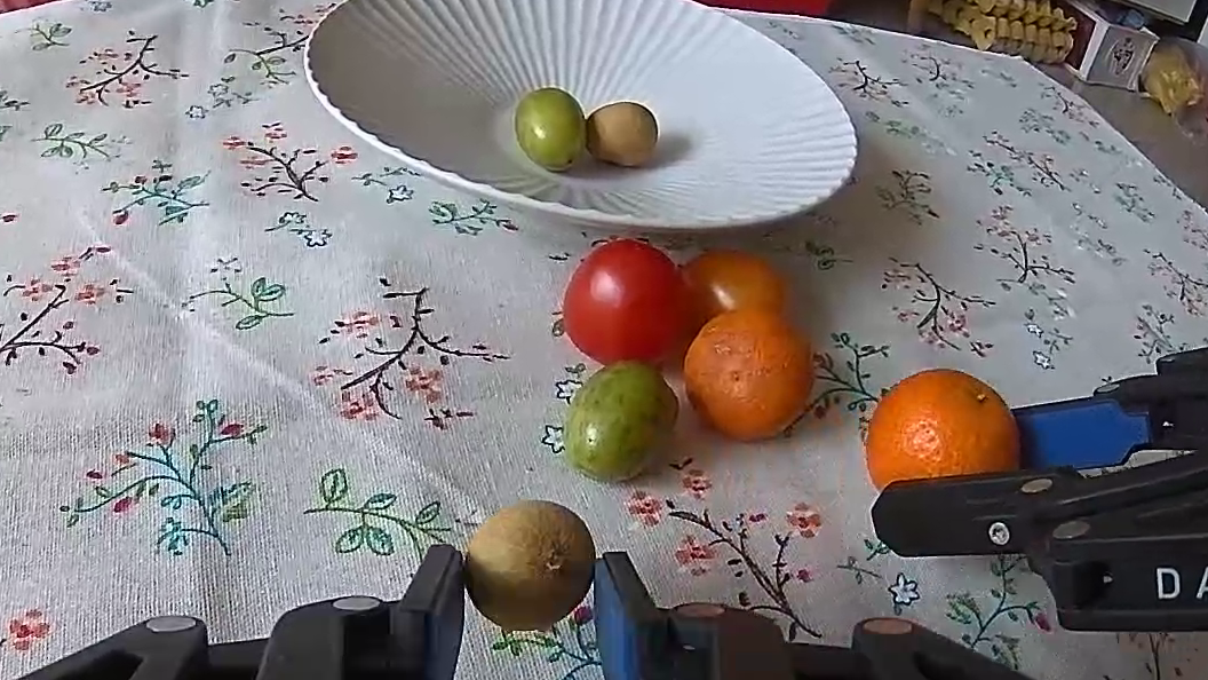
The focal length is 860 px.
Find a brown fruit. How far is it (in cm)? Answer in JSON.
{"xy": [531, 564], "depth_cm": 14.6}
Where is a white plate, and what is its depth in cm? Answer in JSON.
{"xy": [439, 49], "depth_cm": 33.1}
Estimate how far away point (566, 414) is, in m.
0.218
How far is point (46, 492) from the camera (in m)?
0.189
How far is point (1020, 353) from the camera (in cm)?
28.2
